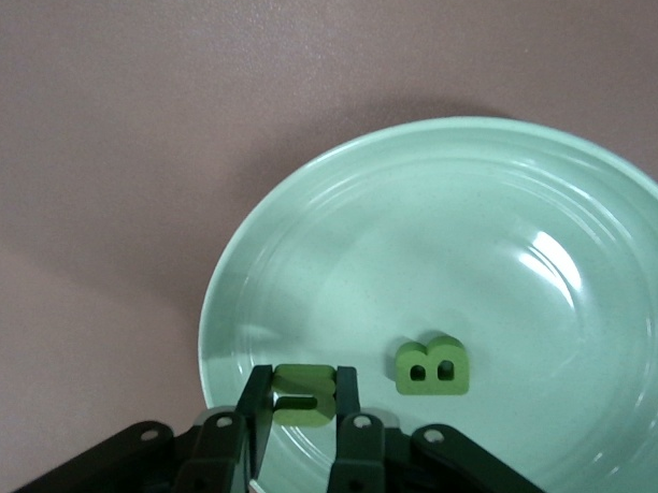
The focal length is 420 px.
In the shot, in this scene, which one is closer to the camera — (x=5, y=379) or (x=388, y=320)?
(x=388, y=320)

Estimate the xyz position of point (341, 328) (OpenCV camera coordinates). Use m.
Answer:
(0.005, 0.036, 0.186)

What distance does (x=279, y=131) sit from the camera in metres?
0.170

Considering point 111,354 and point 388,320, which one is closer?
point 388,320

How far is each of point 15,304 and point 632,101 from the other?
287mm

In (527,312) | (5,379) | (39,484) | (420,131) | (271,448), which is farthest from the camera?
(5,379)

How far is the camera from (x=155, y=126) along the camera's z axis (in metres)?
0.174

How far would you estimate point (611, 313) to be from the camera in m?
0.169

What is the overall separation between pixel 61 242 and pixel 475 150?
186 millimetres

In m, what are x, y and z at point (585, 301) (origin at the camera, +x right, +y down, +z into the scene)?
(0.105, 0.023, 0.170)

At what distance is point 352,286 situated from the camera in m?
0.180

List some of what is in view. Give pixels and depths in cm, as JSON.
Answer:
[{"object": "green letter", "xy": [303, 394], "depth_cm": 15.3}]

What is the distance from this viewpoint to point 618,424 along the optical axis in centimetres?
17.7

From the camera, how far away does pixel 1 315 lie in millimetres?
209

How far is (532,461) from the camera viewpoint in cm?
19.2

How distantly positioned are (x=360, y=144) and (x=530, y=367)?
0.123m

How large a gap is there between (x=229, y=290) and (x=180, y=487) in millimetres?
91

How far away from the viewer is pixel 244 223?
0.503 ft
